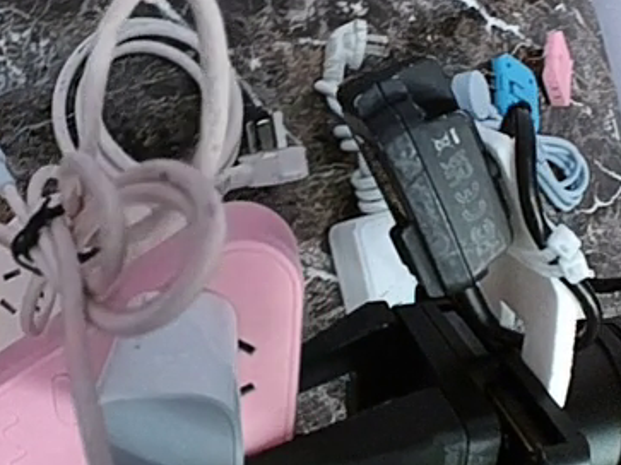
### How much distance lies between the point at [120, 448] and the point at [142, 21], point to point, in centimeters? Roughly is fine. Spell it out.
Twenty-five centimetres.

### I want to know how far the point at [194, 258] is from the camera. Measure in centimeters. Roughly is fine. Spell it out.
Twelve centimetres.

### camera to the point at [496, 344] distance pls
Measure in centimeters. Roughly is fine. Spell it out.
Sixteen centimetres.

